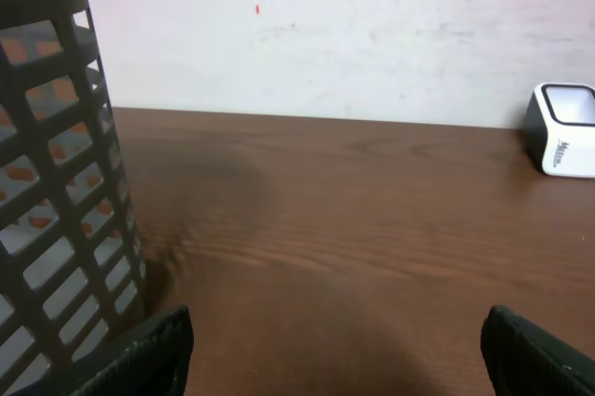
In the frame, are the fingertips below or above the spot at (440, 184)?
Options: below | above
below
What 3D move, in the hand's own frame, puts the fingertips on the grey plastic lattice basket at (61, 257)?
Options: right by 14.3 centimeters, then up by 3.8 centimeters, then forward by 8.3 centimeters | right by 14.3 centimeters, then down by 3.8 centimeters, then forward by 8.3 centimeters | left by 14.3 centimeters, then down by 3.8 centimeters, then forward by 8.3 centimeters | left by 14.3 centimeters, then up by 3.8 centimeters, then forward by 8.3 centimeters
left by 14.3 centimeters, then down by 3.8 centimeters, then forward by 8.3 centimeters
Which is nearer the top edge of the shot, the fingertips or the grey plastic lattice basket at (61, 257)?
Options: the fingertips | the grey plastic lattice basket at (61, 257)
the grey plastic lattice basket at (61, 257)
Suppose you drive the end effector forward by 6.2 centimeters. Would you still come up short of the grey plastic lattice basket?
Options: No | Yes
Yes
